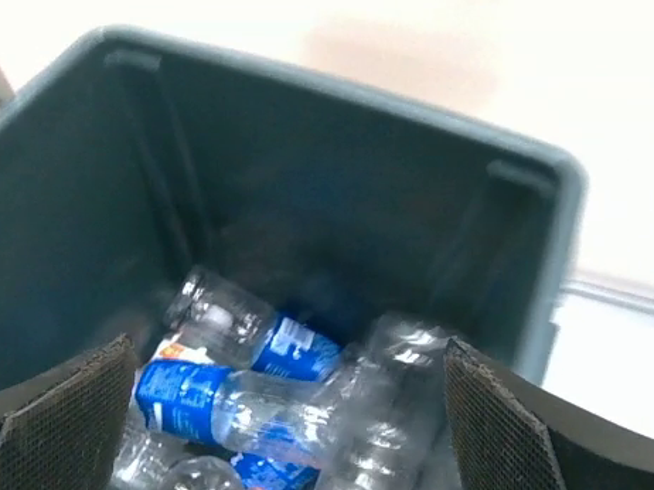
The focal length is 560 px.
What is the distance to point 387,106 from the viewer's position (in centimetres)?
32.4

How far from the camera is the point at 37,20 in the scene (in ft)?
1.991

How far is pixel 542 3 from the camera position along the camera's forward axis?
43.4 centimetres

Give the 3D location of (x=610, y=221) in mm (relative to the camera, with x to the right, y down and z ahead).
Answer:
(291, -23, 578)

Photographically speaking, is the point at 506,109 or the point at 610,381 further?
the point at 610,381

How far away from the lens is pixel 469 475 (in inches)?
4.74

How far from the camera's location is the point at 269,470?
1.397 feet

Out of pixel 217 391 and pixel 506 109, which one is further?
pixel 506 109

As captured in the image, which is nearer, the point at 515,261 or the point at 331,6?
the point at 515,261

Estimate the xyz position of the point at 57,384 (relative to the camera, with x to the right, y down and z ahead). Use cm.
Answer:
(-5.2, 2.7, 10.4)

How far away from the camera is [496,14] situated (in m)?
0.452

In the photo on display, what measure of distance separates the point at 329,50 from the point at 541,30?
181mm

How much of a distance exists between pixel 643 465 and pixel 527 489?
1.04 inches

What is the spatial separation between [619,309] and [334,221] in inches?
16.64

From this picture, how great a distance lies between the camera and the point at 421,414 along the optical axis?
40.5 cm

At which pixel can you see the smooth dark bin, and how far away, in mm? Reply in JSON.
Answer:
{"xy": [41, 208], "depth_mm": 353}

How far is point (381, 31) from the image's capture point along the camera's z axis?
1.616 ft

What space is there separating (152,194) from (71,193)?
8.4 cm
